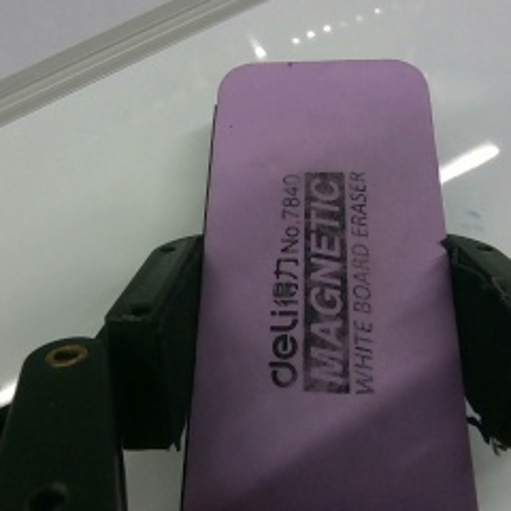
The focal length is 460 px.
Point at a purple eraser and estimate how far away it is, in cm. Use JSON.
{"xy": [328, 431], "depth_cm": 7.6}
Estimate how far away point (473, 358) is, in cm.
7.7
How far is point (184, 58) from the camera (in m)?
0.15
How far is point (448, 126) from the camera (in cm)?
13.5
